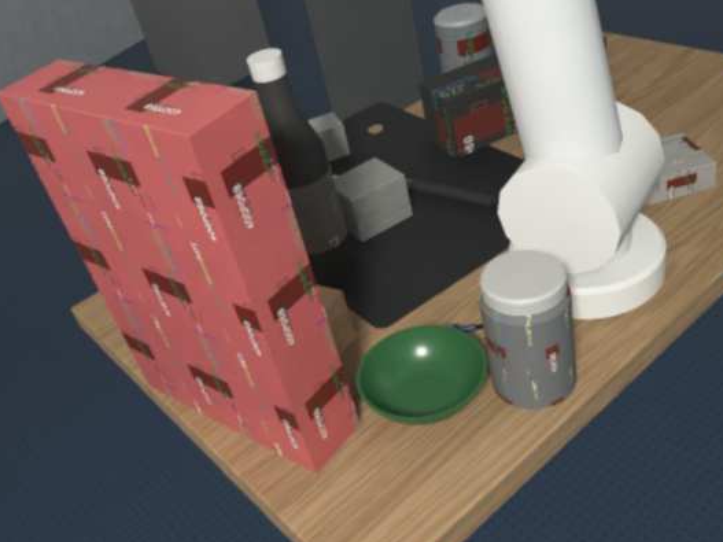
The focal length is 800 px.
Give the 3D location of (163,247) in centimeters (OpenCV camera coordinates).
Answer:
(-13.3, -1.6, 54.2)

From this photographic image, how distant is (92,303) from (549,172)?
20.05 inches

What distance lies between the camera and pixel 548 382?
59.4 cm

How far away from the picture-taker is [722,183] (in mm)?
797

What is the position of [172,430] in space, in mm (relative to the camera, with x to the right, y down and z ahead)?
(-450, 378, 1909)

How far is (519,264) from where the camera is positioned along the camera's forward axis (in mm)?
583

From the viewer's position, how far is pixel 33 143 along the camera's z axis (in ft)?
1.879

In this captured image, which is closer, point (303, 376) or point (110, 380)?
point (303, 376)

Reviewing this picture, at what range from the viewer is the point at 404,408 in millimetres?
643

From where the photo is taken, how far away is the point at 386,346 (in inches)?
26.45

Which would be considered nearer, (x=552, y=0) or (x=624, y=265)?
(x=552, y=0)

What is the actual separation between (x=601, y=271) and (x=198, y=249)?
1.145 ft

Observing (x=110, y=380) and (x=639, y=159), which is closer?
(x=639, y=159)

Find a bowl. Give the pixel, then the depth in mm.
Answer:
[421, 375], 668 mm

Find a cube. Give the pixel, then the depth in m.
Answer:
(331, 135), 0.983 m

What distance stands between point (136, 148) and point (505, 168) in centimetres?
51.5

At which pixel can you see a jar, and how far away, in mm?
(528, 328), 561 mm

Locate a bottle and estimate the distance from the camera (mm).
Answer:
[303,170], 722 mm

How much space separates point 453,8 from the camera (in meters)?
0.987

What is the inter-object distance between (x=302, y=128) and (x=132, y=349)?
24.6cm

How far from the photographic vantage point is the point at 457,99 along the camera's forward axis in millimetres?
902
